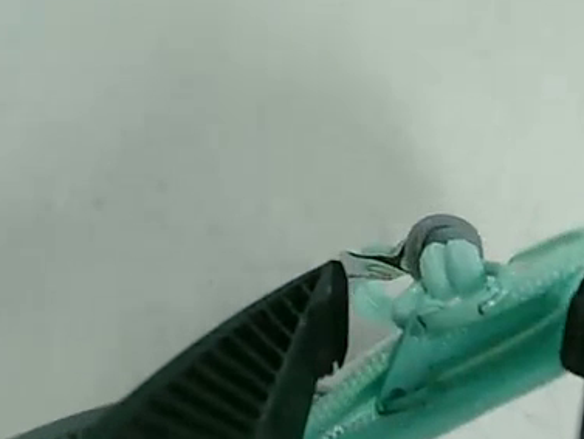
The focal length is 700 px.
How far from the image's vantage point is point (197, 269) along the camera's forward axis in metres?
0.346

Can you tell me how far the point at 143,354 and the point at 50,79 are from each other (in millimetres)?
147

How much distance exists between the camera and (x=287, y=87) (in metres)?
0.350

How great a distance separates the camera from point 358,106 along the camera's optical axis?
1.125 feet

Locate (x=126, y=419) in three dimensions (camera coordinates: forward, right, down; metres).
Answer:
(0.095, -0.021, 0.025)

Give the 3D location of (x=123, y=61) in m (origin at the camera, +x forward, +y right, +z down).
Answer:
(0.366, -0.085, -0.081)

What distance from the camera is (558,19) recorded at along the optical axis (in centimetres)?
33.2

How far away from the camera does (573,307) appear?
0.116 meters

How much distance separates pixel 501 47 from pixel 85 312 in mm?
239

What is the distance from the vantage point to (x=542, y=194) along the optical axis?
1.055 ft

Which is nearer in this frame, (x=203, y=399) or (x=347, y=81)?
(x=203, y=399)

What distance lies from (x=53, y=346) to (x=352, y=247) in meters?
0.148

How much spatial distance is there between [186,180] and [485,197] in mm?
146

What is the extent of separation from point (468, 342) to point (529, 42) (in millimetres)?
232

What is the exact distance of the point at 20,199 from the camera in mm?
366

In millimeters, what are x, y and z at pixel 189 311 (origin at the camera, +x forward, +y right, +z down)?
(343, -48, 43)

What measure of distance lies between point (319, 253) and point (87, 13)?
175 mm

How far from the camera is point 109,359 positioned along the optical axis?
0.347m

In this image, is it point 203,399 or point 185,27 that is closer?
point 203,399

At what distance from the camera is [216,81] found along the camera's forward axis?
357mm
